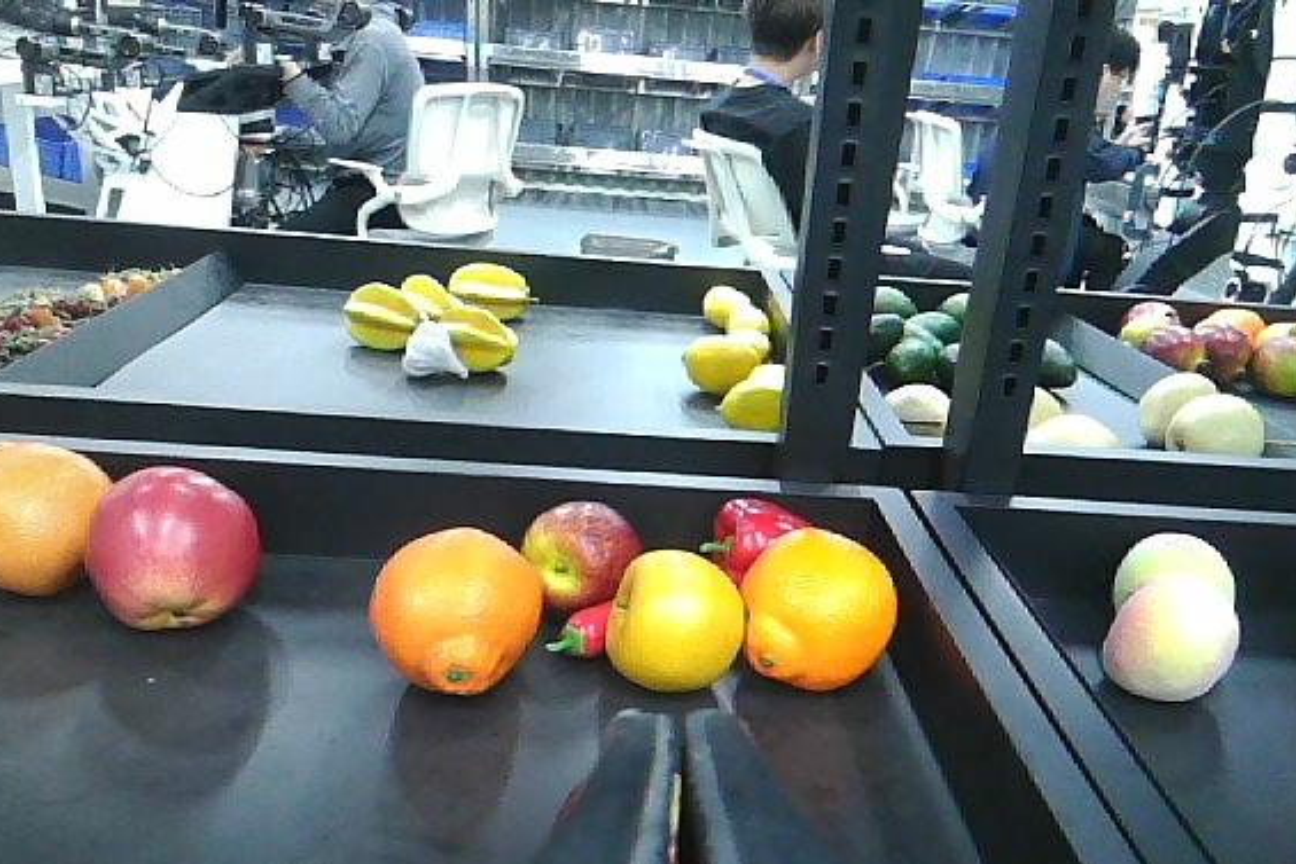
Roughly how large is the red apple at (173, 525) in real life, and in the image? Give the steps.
Physical span ≈ 9.5 cm
Edge pixels: (173, 468), (173, 626)
Span in pixels = 626 - 468 = 158 px
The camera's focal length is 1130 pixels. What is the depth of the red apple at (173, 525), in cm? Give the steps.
Distance = focal length · physical span / span in pixels = 1130 · 9.5 / 158 = 67.9 cm
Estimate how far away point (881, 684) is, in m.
0.707
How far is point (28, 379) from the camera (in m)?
1.022
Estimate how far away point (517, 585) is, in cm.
64.6
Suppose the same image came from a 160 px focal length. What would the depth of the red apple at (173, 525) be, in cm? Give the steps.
Distance = focal length · physical span / span in pixels = 160 · 9.5 / 158 = 9.6 cm
